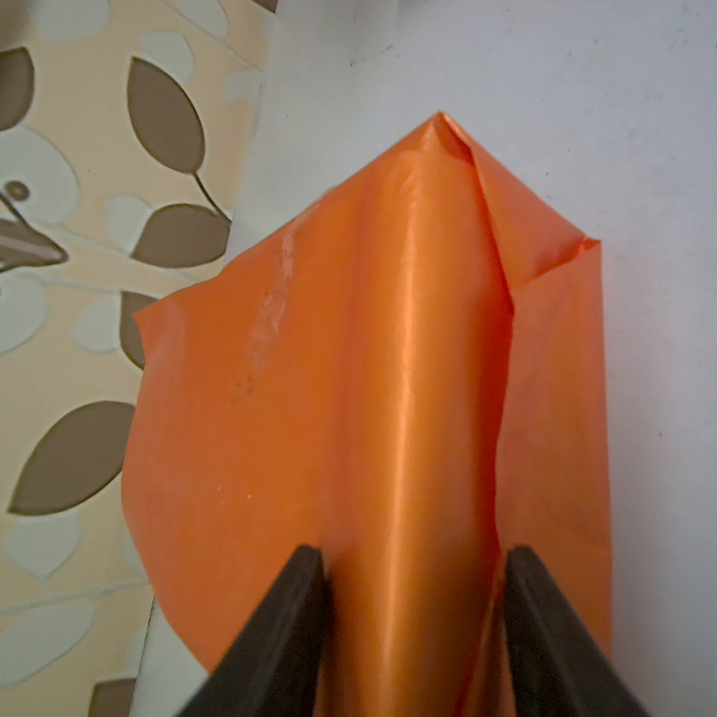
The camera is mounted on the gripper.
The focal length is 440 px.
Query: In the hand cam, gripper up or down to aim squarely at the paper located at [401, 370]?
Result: As shown by the wrist cam, the gripper reaches the paper located at [401, 370] in aim by moving up.
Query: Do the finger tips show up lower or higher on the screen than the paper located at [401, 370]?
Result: In the shot, the finger tips appear lower than the paper located at [401, 370].
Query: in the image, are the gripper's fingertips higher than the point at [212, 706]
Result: Yes.
